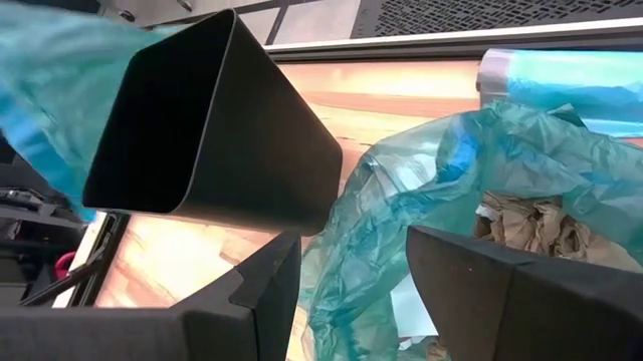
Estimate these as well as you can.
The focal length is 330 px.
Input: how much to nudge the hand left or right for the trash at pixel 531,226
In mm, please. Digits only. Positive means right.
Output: 150
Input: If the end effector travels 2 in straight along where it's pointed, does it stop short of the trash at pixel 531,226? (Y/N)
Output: Y.
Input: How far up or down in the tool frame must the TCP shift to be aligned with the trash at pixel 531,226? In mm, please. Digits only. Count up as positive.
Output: -62
